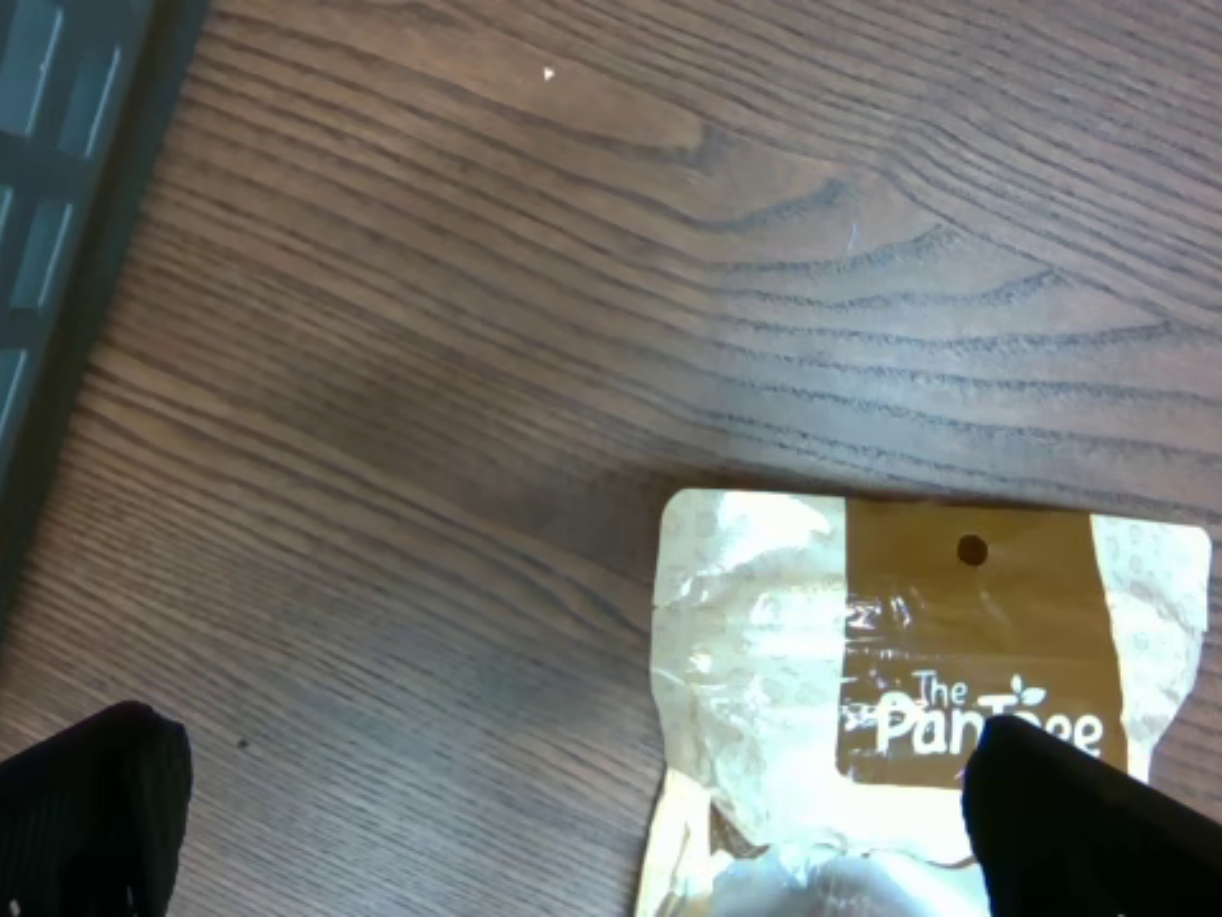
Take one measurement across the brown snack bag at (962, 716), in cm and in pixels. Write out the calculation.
Real size: about 12.9 cm
Endpoints: (659, 700), (1165, 728)
Size in the image = sqrt((1165 - 659)^2 + (728 - 700)^2) = 507 px
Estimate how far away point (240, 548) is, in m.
0.246
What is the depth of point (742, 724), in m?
0.192
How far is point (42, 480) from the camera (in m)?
0.244
